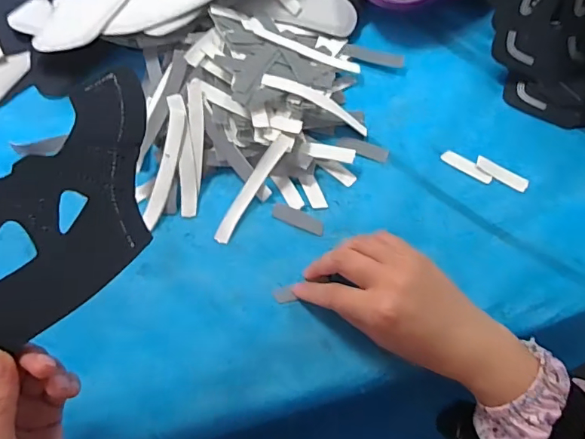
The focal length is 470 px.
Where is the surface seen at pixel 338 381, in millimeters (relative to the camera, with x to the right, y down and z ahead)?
(33, 118, 341)

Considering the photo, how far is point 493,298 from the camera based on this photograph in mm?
369

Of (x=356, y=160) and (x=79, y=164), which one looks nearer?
(x=79, y=164)

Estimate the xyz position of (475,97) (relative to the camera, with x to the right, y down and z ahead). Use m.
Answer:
(0.173, -0.115, 0.440)

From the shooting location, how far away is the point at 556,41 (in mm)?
422

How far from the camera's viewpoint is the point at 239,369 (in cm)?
35.4

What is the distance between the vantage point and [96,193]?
0.26 metres

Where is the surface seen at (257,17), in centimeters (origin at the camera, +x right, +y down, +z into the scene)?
(-3.4, -19.4, 45.0)

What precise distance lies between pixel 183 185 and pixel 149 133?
2.19 inches

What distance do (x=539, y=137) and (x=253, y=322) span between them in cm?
30.4

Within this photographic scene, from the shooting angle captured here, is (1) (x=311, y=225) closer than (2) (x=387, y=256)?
No

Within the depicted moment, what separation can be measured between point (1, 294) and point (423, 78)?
0.39m

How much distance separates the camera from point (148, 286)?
15.20 inches

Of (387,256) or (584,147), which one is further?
(584,147)

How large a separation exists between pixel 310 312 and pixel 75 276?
0.582 feet

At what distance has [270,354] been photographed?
1.169 feet

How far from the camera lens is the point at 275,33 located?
0.45 meters

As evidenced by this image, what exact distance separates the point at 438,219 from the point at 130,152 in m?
0.26

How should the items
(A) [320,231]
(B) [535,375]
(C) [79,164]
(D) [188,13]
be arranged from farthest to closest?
(D) [188,13] → (A) [320,231] → (B) [535,375] → (C) [79,164]

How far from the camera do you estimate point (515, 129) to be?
1.405 ft

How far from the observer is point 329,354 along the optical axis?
35.0 cm

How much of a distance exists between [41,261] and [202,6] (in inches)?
11.45

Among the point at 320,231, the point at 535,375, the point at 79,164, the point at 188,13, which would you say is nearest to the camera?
the point at 79,164
